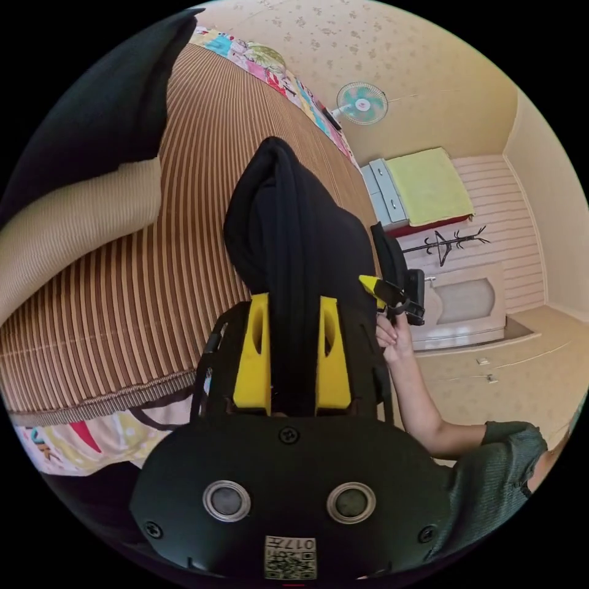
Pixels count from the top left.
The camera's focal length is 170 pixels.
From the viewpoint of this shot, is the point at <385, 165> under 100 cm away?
no

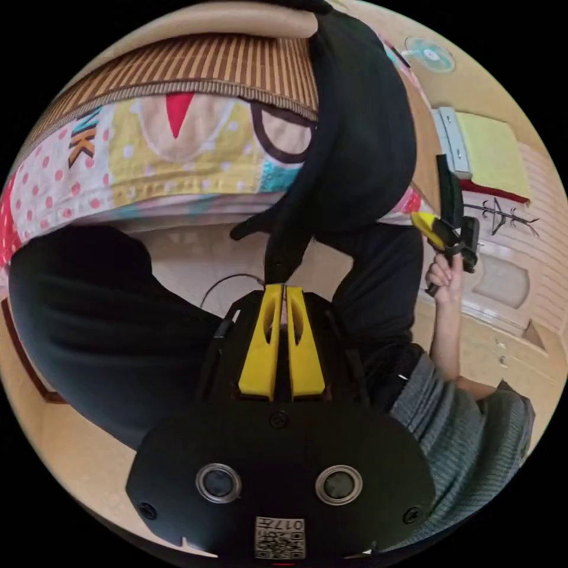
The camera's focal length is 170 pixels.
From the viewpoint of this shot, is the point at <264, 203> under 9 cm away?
no

